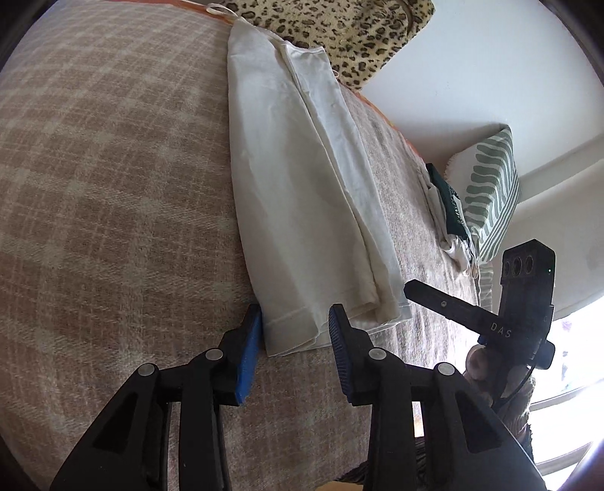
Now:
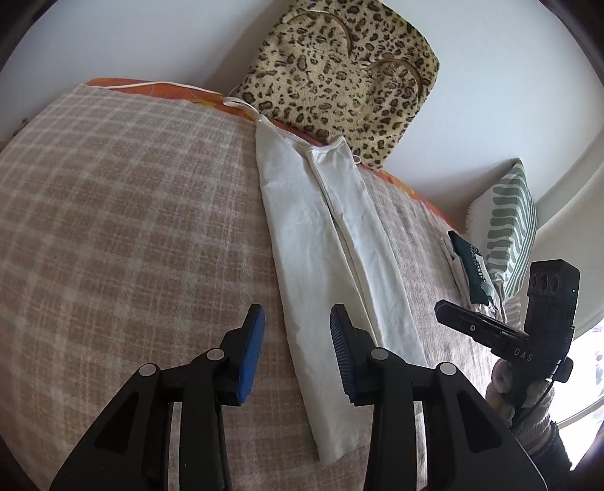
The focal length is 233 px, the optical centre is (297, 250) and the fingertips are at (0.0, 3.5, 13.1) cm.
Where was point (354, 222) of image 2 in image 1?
[326, 116]
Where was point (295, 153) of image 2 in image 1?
[268, 43]
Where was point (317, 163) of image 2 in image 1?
[291, 56]
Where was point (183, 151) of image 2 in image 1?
[154, 39]
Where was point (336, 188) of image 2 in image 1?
[307, 77]
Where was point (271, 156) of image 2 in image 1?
[243, 39]
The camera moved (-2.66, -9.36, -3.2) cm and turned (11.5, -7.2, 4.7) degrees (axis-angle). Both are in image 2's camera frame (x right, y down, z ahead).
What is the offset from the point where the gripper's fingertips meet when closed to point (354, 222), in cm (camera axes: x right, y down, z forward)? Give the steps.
Same point in image 1: (326, 116)
Lens distortion: too large to triangulate
Depth ≈ 31.3 cm
Right of the camera = (x − centre x) × depth ÷ focal length = (354 − 297) × 31.3 ÷ 233 = 7.7 cm
Down from the camera = (y − centre y) × depth ÷ focal length = (222 − 250) × 31.3 ÷ 233 = -3.8 cm
From the fingertips = (right, down, depth) − fingertips = (7.7, -3.8, 31.3) − (0.0, 3.5, 13.1) = (7.7, -7.3, 18.2) cm
Between the fingers? no
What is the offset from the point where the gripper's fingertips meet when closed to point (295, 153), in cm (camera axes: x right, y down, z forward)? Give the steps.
Same point in image 1: (268, 43)
Lens distortion: too large to triangulate
Depth ≈ 31.2 cm
Right of the camera ≈ -0.3 cm
Down from the camera ≈ -13.8 cm
From the fingertips = (right, down, depth) − fingertips = (-0.3, -13.8, 31.2) − (0.0, 3.5, 13.1) = (-0.3, -17.3, 18.1) cm
Between the fingers? no
